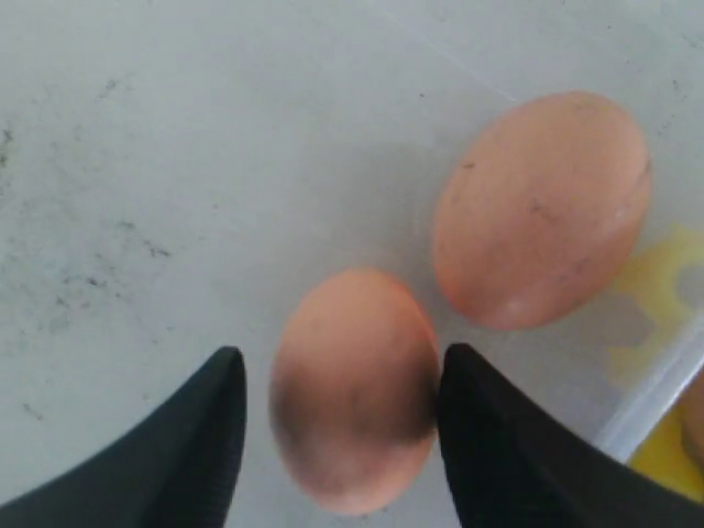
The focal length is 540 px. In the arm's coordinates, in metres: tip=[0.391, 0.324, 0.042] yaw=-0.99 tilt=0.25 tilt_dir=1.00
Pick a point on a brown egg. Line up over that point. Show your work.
Brown egg: at (355, 374)
Where the gripper would land: (347, 385)
Error right in the image ≈ 0.002 m
Error up in the image ≈ 0.006 m
Image right, in the arm's axes = (cos(yaw), sin(yaw)) = (cos(-0.99), sin(-0.99)) = (0.549, -0.836)
Image up, in the arm's axes = (-sin(yaw), cos(yaw)) = (0.836, 0.549)
Move = error right · image right + error up · image up = 0.002 · (0.549, -0.836) + 0.006 · (0.836, 0.549) = (0.006, 0.002) m
Target = tip + move = (0.391, 0.324) + (0.006, 0.002) = (0.397, 0.326) m
Length of the move = √(0.006² + 0.002²) = 0.006 m
Lined up before the move (within 0.02 m)? 0.006 < 0.02, so yes
